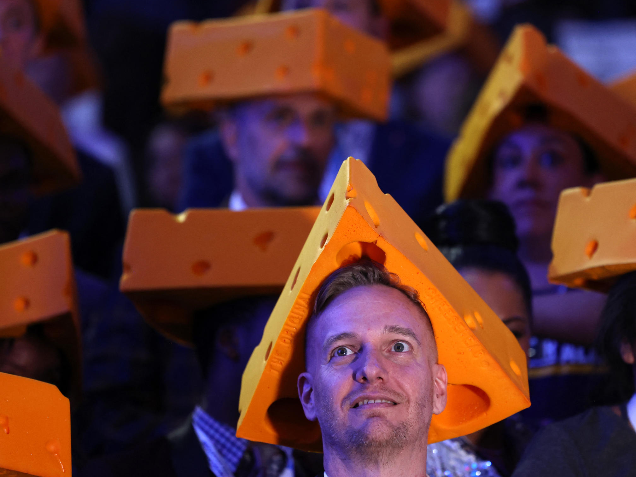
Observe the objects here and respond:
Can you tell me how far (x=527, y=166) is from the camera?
6.82 m

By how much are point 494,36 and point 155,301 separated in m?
6.68

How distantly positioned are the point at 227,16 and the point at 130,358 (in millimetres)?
5658

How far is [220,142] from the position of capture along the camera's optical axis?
8.87 metres

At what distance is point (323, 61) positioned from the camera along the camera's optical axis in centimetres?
696

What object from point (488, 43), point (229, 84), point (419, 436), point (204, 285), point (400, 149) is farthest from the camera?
point (488, 43)

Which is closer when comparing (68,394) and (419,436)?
(419,436)

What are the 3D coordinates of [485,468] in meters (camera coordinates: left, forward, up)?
(-0.41, 5.10, -0.56)

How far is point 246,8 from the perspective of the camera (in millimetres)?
12153

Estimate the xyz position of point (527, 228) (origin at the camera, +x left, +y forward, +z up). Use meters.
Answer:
(-0.67, 6.72, 0.03)

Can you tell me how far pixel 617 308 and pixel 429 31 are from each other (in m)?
3.87

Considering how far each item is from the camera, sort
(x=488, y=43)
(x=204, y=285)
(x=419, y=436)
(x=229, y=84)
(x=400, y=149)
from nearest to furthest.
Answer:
(x=419, y=436), (x=204, y=285), (x=229, y=84), (x=400, y=149), (x=488, y=43)

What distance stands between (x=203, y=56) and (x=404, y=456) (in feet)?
11.5

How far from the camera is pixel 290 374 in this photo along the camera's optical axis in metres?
4.27

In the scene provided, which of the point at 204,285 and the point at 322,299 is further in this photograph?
the point at 204,285

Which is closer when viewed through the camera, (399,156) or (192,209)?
(192,209)

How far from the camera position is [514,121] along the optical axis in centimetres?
693

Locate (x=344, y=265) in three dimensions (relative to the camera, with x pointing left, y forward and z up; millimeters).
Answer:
(-51, 4098, -53)

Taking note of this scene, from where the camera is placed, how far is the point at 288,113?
23.3ft

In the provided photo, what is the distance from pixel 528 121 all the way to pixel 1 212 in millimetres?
1772

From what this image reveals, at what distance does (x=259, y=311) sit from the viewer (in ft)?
17.7

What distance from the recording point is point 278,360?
4193 millimetres

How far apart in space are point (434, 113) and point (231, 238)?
18.7ft
